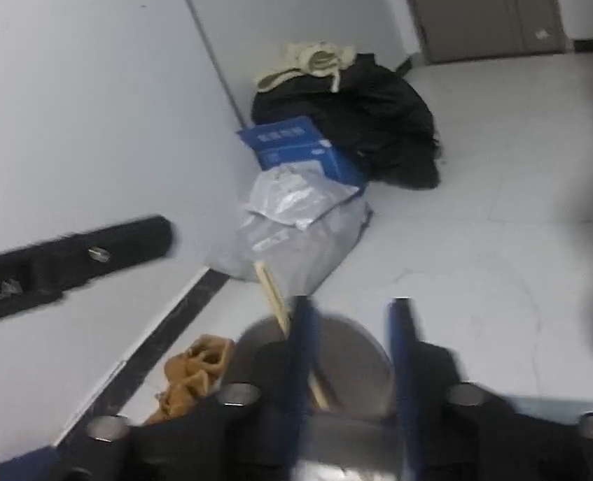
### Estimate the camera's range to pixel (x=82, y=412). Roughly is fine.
The depth is 100 cm.

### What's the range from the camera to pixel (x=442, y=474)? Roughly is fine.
The camera is 7 cm from pixel (x=442, y=474).

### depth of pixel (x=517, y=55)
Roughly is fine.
Approximately 200 cm.

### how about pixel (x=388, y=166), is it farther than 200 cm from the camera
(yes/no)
no

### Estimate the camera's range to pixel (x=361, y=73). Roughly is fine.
That's 121 cm.

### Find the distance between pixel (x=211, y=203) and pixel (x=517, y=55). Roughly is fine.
That's roughly 185 cm.

